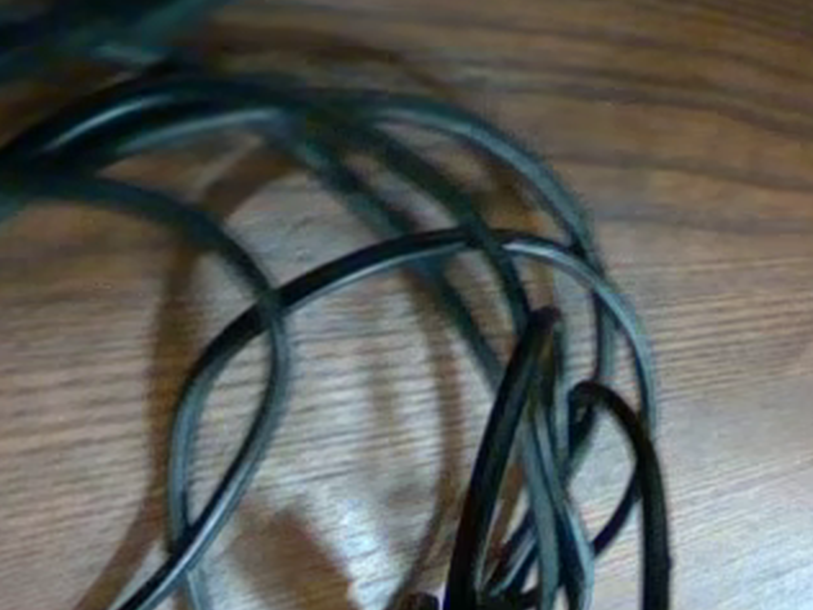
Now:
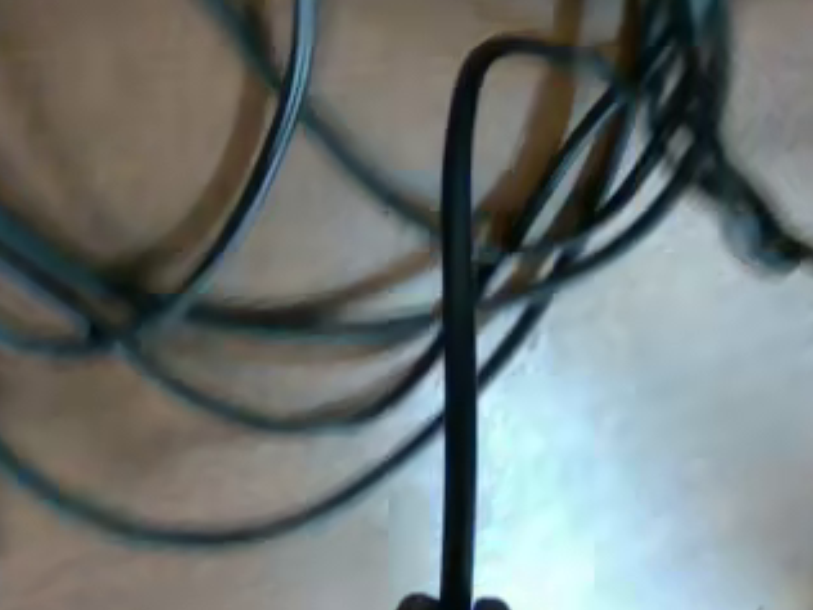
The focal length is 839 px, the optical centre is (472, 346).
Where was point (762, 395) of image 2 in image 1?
out of view
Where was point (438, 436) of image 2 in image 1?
out of view
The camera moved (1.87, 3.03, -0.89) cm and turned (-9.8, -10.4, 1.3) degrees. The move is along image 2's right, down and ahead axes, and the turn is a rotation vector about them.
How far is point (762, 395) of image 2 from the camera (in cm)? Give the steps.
Same point in image 1: out of view, so can't triangulate
Estimated depth: about 24.1 cm
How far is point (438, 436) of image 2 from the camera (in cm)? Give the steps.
Same point in image 1: out of view, so can't triangulate
Estimated depth: about 18.6 cm
